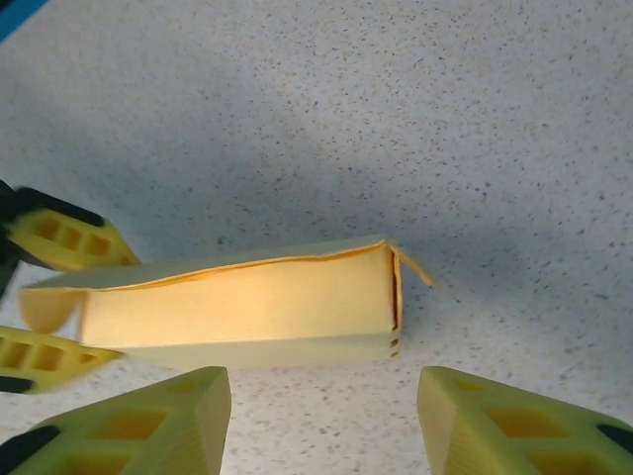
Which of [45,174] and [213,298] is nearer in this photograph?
[213,298]

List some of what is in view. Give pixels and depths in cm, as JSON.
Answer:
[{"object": "box", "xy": [248, 302], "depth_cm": 16.5}]

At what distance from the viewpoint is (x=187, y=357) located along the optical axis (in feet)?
0.63

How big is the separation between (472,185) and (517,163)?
0.129 feet

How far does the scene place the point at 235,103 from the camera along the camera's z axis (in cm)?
38.2

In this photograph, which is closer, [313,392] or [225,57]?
[313,392]

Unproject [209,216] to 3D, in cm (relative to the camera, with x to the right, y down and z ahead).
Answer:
(-9.6, -2.2, 34.3)

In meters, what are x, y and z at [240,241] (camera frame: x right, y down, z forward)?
(-0.065, 0.000, 0.327)

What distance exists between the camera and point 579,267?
0.27 metres

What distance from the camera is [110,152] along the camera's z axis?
0.39 m

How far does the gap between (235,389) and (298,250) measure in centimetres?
16.9

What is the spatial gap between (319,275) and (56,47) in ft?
1.71

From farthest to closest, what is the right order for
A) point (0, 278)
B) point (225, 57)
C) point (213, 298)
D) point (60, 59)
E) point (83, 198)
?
point (60, 59) → point (225, 57) → point (83, 198) → point (0, 278) → point (213, 298)

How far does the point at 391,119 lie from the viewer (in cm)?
33.9

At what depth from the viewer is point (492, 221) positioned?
0.29 meters

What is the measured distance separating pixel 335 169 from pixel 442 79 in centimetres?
12.7

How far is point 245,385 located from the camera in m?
0.28

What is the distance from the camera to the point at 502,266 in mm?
276
